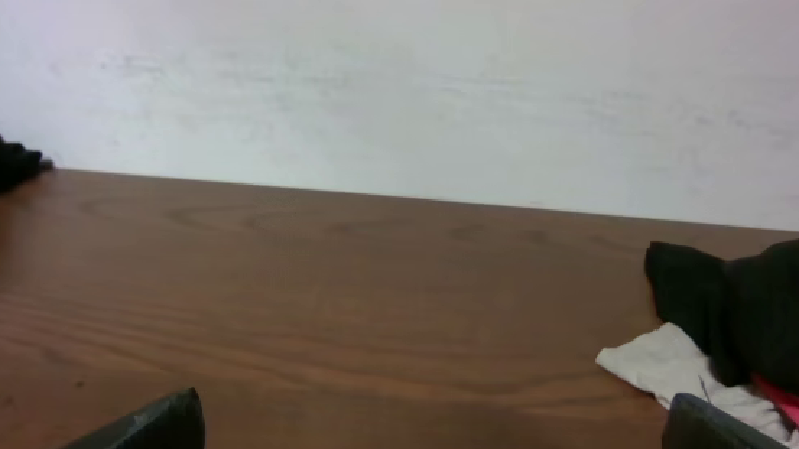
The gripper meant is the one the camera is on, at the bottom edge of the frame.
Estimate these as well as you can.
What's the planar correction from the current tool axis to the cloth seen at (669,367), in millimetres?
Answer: To line the gripper up with the cloth seen at (669,367) in its own frame, it should move 177 mm right and 151 mm down.
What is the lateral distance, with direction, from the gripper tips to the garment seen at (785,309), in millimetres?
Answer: Roughly 227 mm right for the garment seen at (785,309).
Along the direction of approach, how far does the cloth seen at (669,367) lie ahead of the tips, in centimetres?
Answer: 21.6 cm forward.
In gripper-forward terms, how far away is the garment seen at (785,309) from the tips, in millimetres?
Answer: About 190 mm.
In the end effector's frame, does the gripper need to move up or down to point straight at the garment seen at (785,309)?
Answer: For pointing at the garment seen at (785,309), the required vertical shift in the gripper frame is down.
